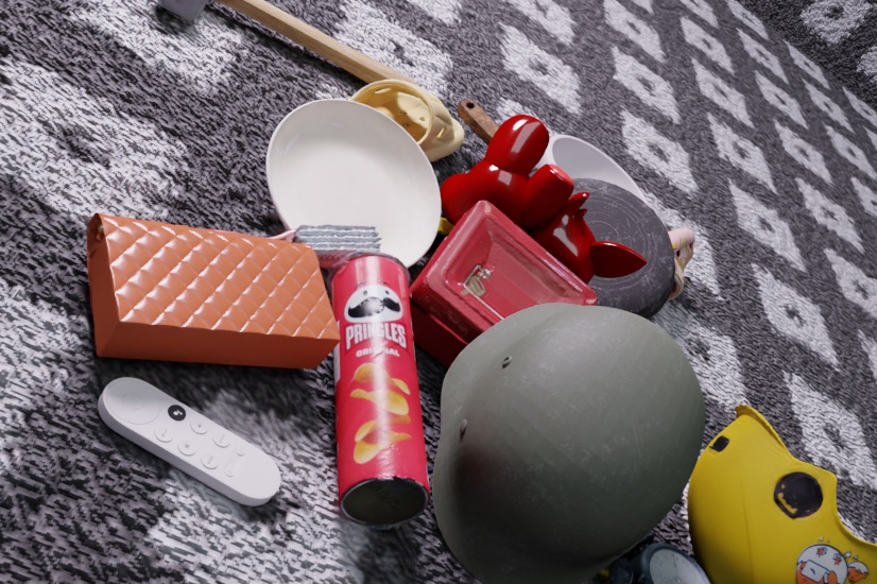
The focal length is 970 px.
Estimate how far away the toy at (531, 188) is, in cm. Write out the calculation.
Edges: (508, 118), (626, 275)
Real size parallel to the image plane ≈ 20.2 cm
Size in the image = √((626 - 508)² + (275 - 118)²) = 196 px
Depth = focal length × real size / size in the image = 970 × 20.2 / 196 = 100.0 cm
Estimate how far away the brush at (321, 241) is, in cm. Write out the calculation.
Edges: (268, 237), (380, 237)
Real size parallel to the image plane ≈ 9.7 cm
Size in the image = 380 - 268 = 112 px
Depth = focal length × real size / size in the image = 970 × 9.7 / 112 = 84.0 cm
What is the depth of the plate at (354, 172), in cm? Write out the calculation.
Edges: (267, 147), (441, 204)
Real size parallel to the image plane ≈ 17.6 cm
Size in the image = √((441 - 267)² + (204 - 147)²) = 183 px
Depth = focal length × real size / size in the image = 970 × 17.6 / 183 = 93.3 cm
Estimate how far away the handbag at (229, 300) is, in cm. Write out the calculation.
Edges: (88, 285), (329, 300)
Real size parallel to the image plane ≈ 18.4 cm
Size in the image = √((329 - 88)² + (300 - 285)²) = 241 px
Depth = focal length × real size / size in the image = 970 × 18.4 / 241 = 74.1 cm
